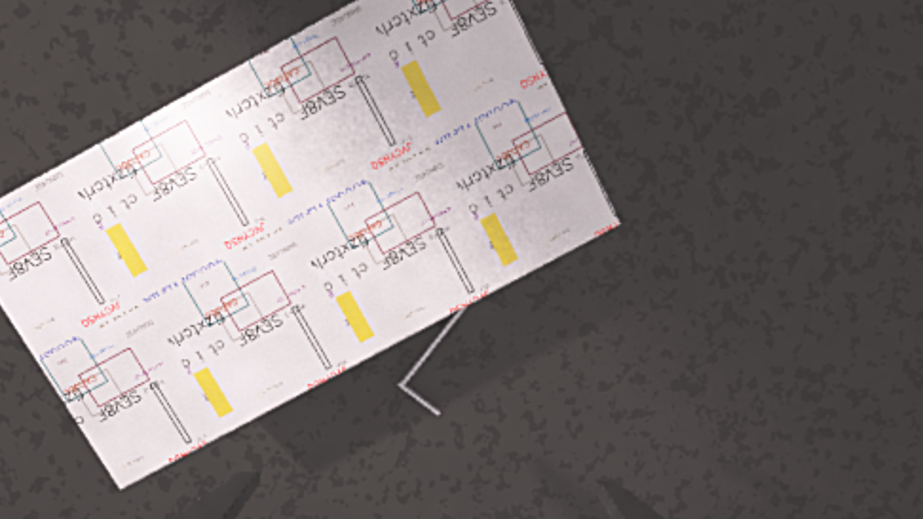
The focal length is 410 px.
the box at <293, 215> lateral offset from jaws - 2.0 inches left
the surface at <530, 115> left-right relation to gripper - Right
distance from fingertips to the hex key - 5.7 inches
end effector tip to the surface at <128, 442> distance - 5.1 inches
